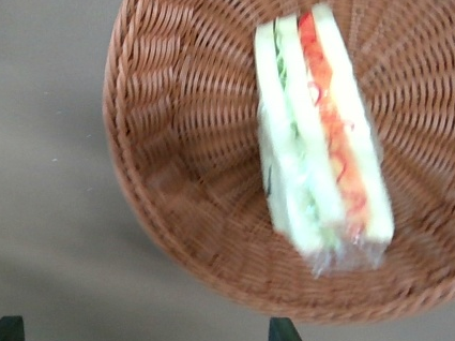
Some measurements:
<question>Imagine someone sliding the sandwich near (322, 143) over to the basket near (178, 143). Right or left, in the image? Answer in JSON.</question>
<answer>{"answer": "left"}</answer>
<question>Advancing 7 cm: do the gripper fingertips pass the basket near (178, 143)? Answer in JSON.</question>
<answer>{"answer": false}</answer>
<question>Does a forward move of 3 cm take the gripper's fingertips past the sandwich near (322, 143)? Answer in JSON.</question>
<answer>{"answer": false}</answer>
